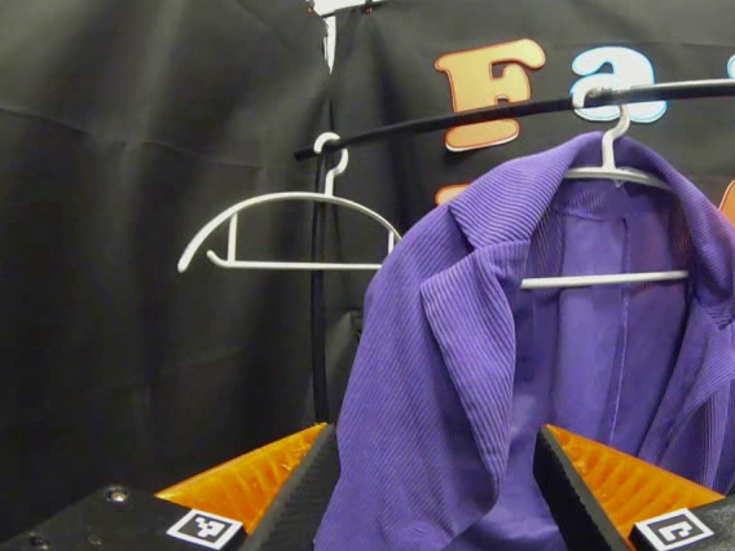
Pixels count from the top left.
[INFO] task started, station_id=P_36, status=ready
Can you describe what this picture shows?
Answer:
A gripper with orange and black fingers faces a purple ribbed jacket on a white hanger, next to an empty white hanger on a rail, with a black cloth and colourful letters behind.
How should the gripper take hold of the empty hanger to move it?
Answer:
Grip its hook and lift gently.
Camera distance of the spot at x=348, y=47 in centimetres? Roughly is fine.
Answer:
99
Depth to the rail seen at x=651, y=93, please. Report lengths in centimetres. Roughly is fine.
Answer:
25
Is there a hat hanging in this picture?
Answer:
No, there isn't.
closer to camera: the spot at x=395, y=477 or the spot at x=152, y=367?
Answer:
spot at x=395, y=477
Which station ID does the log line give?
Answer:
The log line gives the station ID as P_36.
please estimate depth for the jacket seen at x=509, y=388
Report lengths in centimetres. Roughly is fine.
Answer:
24
